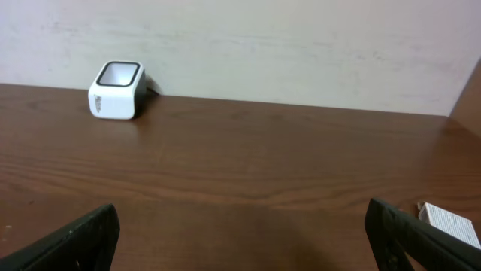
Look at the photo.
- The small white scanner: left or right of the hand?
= left
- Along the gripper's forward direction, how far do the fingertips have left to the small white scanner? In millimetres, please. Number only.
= 374
